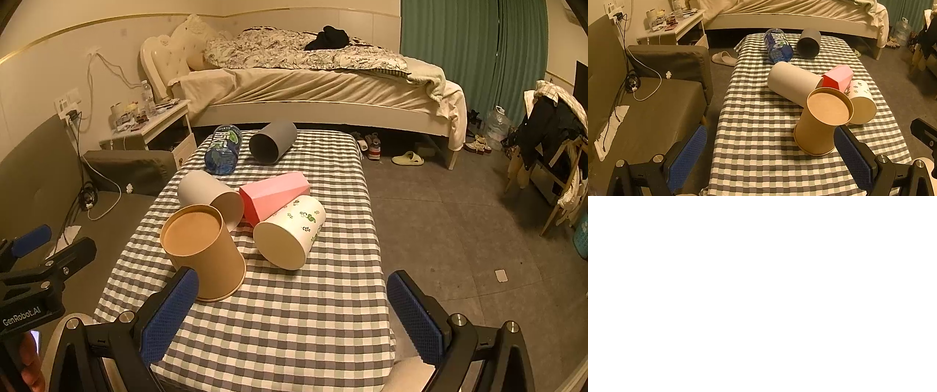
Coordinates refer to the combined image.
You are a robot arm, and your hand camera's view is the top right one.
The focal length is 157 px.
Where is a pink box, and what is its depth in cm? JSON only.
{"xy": [838, 78], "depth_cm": 29.8}
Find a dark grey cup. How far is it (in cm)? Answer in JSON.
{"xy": [808, 46], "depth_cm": 43.9}
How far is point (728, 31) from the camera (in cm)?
163.5
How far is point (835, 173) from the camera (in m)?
0.207
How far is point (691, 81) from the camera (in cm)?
68.0
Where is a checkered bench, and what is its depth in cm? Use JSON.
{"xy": [760, 174], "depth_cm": 21.1}
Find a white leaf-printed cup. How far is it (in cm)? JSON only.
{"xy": [862, 105], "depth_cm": 25.1}
